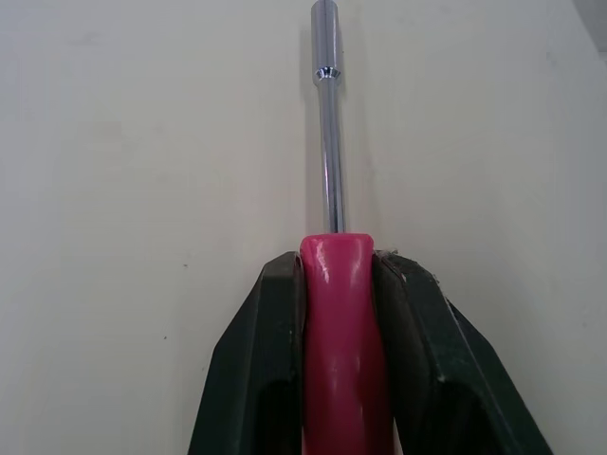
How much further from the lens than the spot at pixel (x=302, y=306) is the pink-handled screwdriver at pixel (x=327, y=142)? How much farther the pink-handled screwdriver at pixel (x=327, y=142) is than the spot at pixel (x=302, y=306) from the camera: 3.3 cm.
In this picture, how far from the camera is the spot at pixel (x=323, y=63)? The spot at pixel (x=323, y=63) has a depth from the camera of 11.9 cm.
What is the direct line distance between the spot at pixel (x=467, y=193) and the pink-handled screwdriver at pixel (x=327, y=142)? The segment joining the spot at pixel (x=467, y=193) and the pink-handled screwdriver at pixel (x=327, y=142) has a length of 4.4 cm.
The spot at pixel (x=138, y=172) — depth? Seen from the camera, the spot at pixel (x=138, y=172) lies at a depth of 11.5 cm.
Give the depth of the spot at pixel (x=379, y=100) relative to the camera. In camera coordinates, the spot at pixel (x=379, y=100) has a depth of 12.3 cm.
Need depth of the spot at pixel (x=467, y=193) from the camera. Measured from the camera, the spot at pixel (x=467, y=193) is 11.1 cm away.
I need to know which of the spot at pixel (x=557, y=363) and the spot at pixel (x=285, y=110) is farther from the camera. Comparing the spot at pixel (x=557, y=363) with the spot at pixel (x=285, y=110), the object at greater depth is the spot at pixel (x=285, y=110).
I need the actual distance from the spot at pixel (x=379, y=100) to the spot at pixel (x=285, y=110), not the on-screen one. distance from the spot at pixel (x=379, y=100) to the spot at pixel (x=285, y=110) is roughly 3.1 cm
